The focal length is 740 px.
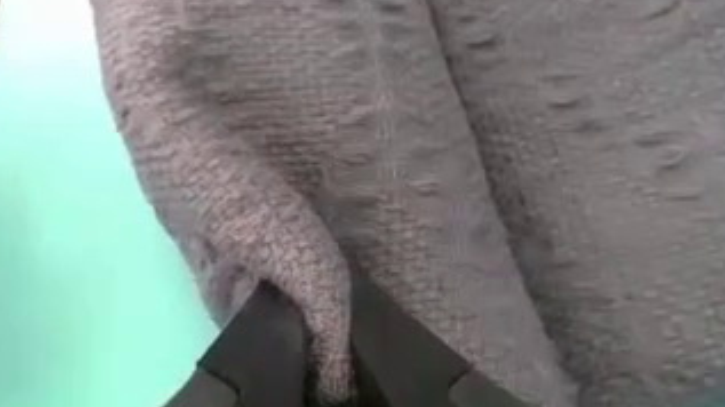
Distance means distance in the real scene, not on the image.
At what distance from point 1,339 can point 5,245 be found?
0.03m

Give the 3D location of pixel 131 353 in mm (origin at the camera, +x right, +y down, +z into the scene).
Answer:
(-52, 34, 161)

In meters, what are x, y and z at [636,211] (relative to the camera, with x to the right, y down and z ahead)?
(0.051, 0.001, 0.152)

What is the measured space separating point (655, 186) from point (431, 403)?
0.10 metres

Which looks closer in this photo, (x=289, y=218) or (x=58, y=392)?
(x=289, y=218)

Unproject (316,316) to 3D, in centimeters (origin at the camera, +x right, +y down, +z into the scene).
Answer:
(-0.6, 1.3, 8.9)

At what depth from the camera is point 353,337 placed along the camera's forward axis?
8.4 cm

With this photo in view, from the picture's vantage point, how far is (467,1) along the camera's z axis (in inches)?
7.23

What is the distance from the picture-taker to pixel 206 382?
0.07 m

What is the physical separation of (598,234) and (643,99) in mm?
33

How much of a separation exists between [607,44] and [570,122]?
21 mm

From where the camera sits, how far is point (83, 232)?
0.608ft

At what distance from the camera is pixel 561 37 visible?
0.576 ft

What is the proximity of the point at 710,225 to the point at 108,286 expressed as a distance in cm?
12.7

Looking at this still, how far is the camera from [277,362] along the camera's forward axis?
2.98 inches

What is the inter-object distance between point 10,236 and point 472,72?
0.13 metres

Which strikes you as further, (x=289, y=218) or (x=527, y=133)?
(x=527, y=133)

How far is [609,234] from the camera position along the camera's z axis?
0.15 m

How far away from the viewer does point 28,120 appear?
21.9 centimetres

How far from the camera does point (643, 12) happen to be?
0.566 feet
